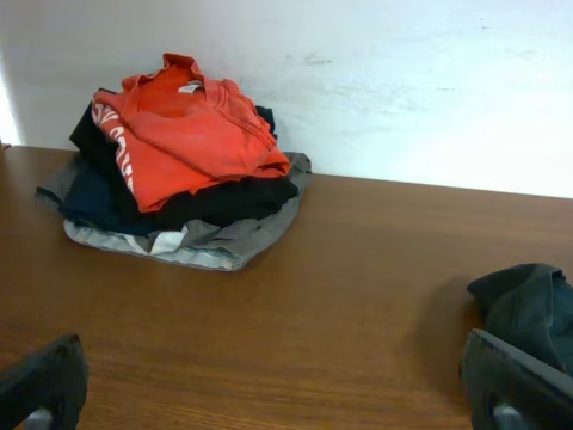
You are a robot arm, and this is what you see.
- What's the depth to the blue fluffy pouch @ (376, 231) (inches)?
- no blue fluffy pouch in this image
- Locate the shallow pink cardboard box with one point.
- no shallow pink cardboard box visible
